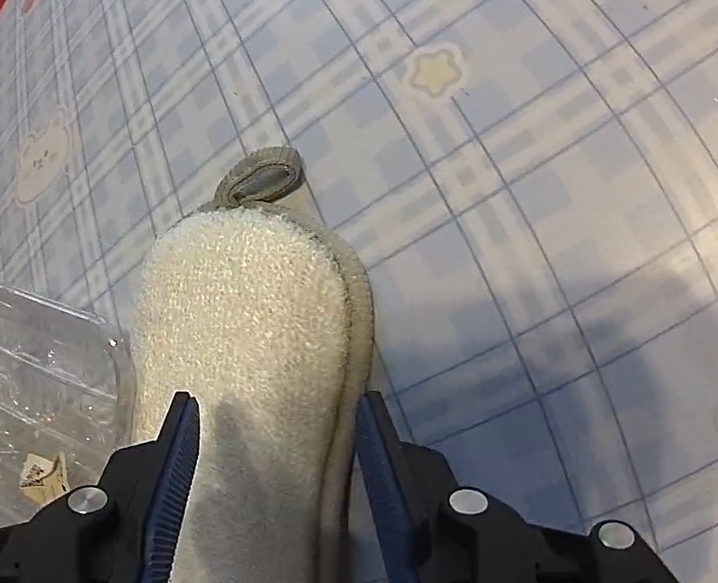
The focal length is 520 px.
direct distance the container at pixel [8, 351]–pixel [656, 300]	309 mm
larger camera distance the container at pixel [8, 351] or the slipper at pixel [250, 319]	the container
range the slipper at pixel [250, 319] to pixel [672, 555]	133 mm
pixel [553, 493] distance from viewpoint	118 mm
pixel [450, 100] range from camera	139 mm
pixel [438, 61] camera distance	141 mm
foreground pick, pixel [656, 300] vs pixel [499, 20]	pixel [656, 300]
